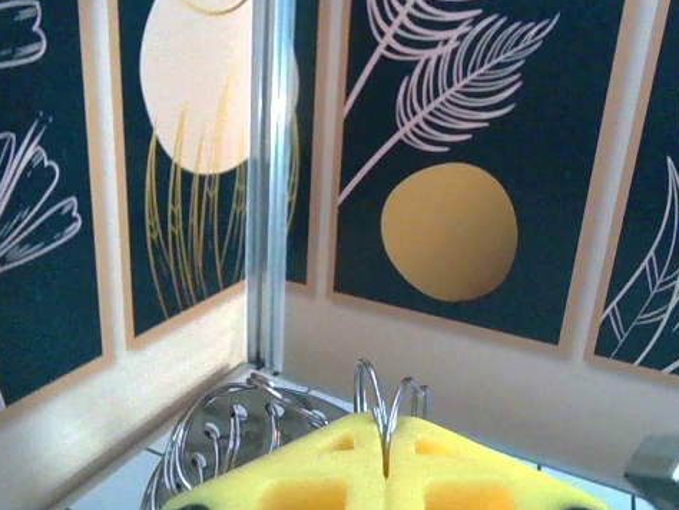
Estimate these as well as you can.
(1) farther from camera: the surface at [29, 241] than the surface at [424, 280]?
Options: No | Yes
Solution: No
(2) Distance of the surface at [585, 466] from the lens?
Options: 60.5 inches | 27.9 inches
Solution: 27.9 inches
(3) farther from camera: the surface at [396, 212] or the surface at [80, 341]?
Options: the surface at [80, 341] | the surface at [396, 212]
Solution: the surface at [396, 212]
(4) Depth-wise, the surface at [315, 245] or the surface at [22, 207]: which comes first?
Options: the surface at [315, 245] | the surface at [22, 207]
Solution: the surface at [22, 207]
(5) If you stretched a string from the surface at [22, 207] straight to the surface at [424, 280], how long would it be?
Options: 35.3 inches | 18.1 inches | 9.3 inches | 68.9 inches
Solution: 18.1 inches
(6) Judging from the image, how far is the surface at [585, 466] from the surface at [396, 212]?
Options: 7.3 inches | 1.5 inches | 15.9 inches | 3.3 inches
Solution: 15.9 inches
